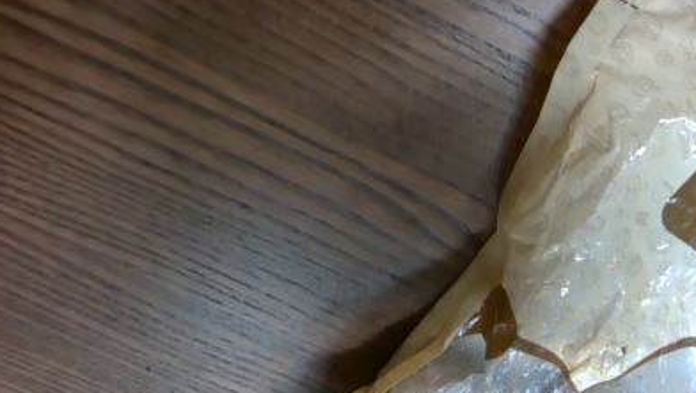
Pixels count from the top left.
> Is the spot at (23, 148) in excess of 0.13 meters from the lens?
yes
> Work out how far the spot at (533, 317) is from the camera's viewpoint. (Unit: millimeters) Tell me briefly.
The camera sees the spot at (533, 317) at a depth of 144 millimeters.
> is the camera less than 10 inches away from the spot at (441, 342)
yes
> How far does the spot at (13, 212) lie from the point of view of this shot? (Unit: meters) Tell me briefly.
Seen from the camera, the spot at (13, 212) lies at a depth of 0.189 meters.
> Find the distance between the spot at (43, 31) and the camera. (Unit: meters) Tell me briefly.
From the lens, the spot at (43, 31) is about 0.169 meters away.
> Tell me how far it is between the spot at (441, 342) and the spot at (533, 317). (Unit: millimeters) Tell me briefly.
The spot at (441, 342) and the spot at (533, 317) are 31 millimeters apart.
